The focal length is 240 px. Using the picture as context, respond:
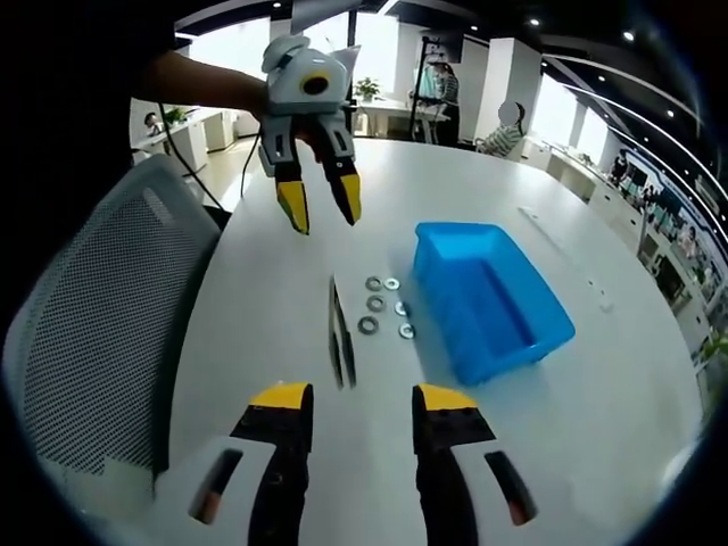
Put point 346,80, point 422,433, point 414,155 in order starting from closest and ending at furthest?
point 422,433 → point 346,80 → point 414,155

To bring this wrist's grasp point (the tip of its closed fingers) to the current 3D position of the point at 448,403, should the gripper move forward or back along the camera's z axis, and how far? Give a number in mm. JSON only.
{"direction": "back", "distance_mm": 40}

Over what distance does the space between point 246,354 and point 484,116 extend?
4.684 m

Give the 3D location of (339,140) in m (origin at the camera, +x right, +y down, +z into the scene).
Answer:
(-0.026, -0.139, 0.213)

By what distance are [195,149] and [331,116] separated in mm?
3388

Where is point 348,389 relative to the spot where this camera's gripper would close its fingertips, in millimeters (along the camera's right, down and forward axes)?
(-17, 25, 48)

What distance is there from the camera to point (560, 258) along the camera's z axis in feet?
1.073

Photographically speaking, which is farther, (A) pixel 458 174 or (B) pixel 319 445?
(A) pixel 458 174

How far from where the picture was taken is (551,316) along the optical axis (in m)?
0.186

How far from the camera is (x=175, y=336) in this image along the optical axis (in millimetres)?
198

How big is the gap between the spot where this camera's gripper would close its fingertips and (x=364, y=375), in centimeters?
5.9

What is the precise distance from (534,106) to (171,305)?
16.442 feet

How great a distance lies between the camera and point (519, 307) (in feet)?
0.761

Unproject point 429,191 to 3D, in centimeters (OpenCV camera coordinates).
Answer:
(12.5, -16.9, 43.6)

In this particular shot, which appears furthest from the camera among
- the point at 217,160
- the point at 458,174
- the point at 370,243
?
the point at 217,160

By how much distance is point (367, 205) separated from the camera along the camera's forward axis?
1.224 ft

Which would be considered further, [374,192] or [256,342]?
[374,192]

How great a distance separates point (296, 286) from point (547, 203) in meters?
0.687

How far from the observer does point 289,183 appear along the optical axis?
0.190 metres

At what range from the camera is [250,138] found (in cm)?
358.8

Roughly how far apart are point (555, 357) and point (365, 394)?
8.34 inches

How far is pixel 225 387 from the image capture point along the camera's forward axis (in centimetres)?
15.9

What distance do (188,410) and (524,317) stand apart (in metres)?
0.342

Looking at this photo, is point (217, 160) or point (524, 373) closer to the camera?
point (524, 373)

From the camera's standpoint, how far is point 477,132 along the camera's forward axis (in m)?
3.452

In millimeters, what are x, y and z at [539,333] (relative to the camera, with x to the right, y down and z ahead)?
(183, 58, 199)

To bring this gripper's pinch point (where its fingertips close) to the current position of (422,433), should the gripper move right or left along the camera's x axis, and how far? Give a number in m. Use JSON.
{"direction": "right", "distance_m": 0.018}
